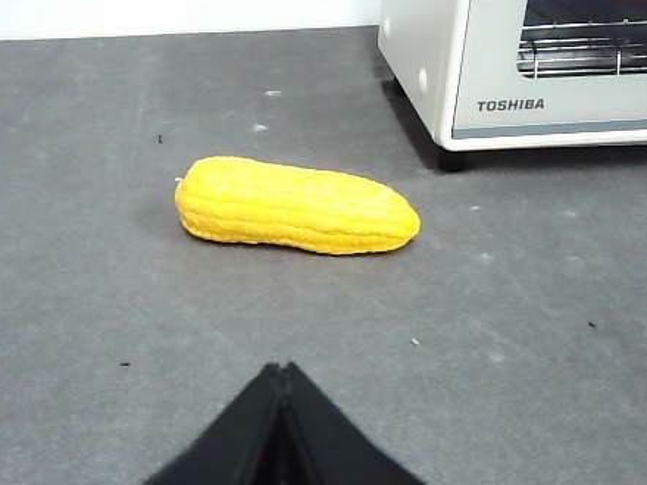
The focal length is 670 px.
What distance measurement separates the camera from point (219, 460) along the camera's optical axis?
0.09 metres

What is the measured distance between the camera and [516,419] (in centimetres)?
27.4

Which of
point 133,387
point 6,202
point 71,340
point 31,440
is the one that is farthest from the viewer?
point 6,202

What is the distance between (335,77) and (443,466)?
1.396 feet

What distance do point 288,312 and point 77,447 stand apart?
0.12 metres

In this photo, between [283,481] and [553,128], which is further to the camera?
[553,128]

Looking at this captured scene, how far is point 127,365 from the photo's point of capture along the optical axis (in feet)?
0.96

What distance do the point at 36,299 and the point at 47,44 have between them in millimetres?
452

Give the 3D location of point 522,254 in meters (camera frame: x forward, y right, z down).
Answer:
(0.371, 0.108, 0.007)

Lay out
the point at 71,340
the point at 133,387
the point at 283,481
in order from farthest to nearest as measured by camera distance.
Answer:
1. the point at 71,340
2. the point at 133,387
3. the point at 283,481

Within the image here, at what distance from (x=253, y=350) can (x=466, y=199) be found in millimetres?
186

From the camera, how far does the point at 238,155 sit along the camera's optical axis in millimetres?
476

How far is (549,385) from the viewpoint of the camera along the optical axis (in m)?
0.29

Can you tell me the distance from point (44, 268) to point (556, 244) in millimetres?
281

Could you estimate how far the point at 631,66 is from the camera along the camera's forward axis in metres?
0.41

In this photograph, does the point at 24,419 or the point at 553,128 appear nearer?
the point at 24,419

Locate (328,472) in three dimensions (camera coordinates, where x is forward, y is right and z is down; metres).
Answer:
(0.087, 0.001, 0.030)

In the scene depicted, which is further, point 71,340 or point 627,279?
point 627,279

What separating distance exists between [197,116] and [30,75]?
196 mm

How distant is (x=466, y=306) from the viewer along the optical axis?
333mm

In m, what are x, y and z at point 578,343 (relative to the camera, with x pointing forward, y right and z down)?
(0.313, 0.116, 0.046)

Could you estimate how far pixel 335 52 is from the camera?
66.7cm

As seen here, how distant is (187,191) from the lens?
0.36 meters
